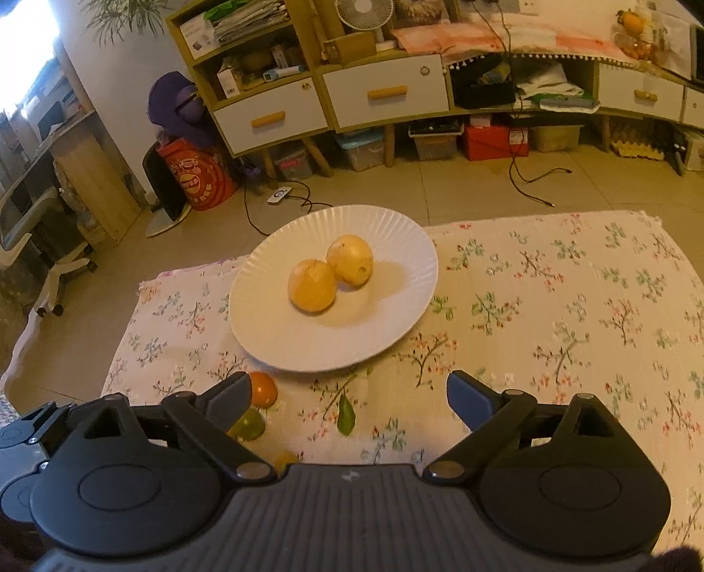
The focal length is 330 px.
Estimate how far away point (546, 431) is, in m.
0.08
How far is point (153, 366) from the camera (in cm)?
34.8
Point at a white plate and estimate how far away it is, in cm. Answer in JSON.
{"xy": [365, 320], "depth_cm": 30.0}
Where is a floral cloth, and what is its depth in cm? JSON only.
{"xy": [555, 306], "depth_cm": 26.2}
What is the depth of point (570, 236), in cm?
30.8
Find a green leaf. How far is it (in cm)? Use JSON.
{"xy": [346, 418], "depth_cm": 25.9}
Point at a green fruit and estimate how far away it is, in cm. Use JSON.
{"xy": [250, 426], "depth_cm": 25.8}
